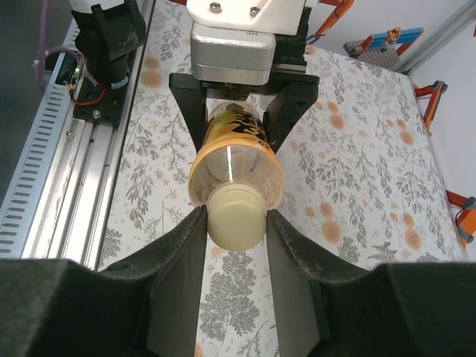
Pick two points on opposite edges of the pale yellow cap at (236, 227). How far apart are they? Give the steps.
Real size: about 3.4 cm
Opposite edges: (236, 183), (236, 251)
Apparent size = 251 - 183 = 68 px
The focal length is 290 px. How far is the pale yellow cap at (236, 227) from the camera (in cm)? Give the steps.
Distance from the camera = focal length * real size / apparent size = 290 * 3.4 / 68 = 14.5 cm
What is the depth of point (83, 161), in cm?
44.5
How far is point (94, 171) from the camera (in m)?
0.444
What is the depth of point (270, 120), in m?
0.259
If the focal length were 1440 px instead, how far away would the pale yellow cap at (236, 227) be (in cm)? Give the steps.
Distance from the camera = focal length * real size / apparent size = 1440 * 3.4 / 68 = 72.0 cm
